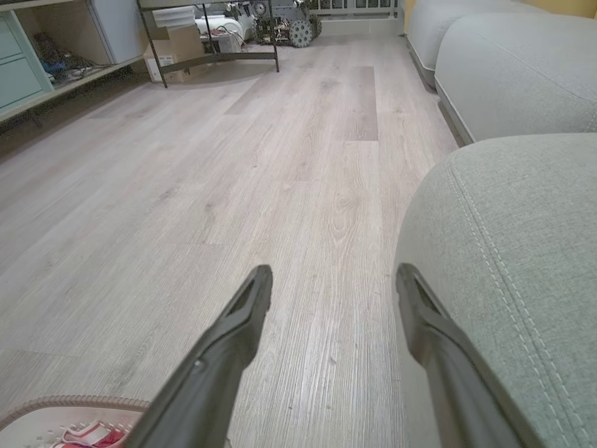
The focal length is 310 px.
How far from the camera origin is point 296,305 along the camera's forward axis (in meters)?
0.621

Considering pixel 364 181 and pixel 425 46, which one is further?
pixel 425 46

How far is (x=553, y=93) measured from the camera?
51.6 centimetres

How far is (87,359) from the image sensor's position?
58.7cm

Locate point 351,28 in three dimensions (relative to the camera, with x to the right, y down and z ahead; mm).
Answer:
(552, -2041, 3214)

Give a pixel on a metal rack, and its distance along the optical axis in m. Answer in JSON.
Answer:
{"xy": [207, 37], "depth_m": 2.356}

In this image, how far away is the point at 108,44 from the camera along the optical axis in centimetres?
183.0

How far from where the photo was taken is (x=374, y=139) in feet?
3.891

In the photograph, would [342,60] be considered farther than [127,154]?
Yes

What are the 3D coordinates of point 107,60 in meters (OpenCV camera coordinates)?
(-1.085, -0.931, 1.870)

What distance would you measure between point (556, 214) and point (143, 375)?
62.1 centimetres

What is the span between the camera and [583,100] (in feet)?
1.488

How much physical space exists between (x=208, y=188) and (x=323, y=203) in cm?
37.8

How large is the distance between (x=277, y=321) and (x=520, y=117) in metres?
0.632

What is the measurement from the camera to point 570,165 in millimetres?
269

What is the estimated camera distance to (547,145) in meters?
0.310

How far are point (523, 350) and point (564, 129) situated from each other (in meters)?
0.489

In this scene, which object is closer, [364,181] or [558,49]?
[558,49]
